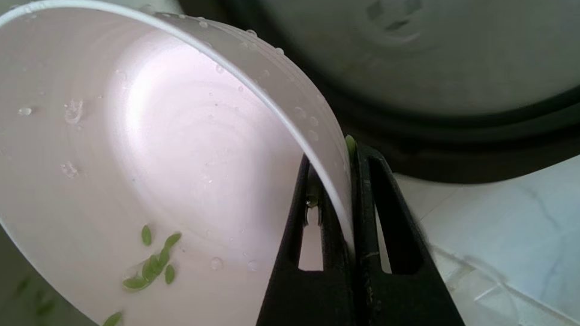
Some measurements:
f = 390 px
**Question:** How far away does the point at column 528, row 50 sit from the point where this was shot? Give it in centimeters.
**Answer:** 19.4 centimeters

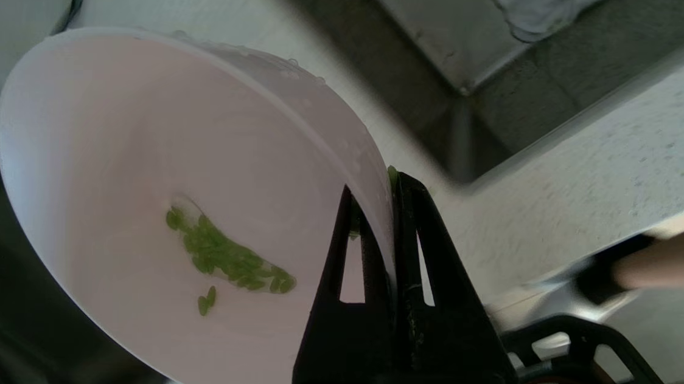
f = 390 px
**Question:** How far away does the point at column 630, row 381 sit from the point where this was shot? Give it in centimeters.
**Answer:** 33.4 centimeters

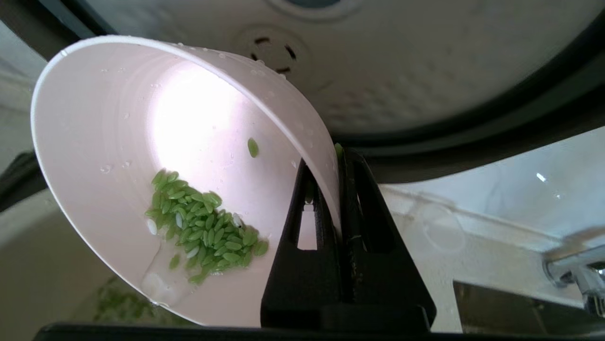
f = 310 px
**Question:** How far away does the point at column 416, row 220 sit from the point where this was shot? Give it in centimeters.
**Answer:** 49.1 centimeters

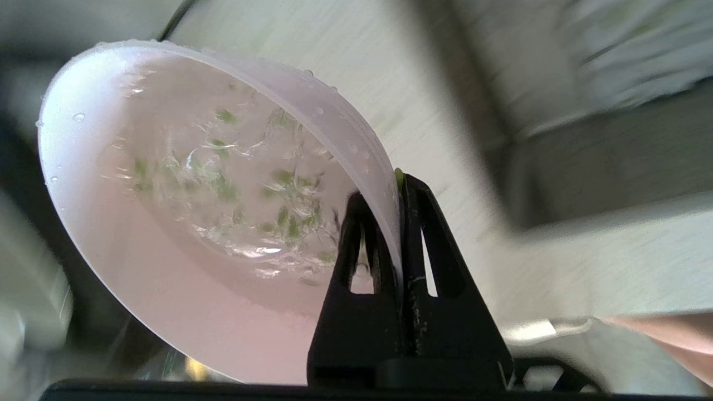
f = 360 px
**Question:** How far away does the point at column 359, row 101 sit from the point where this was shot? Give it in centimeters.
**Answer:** 32.3 centimeters

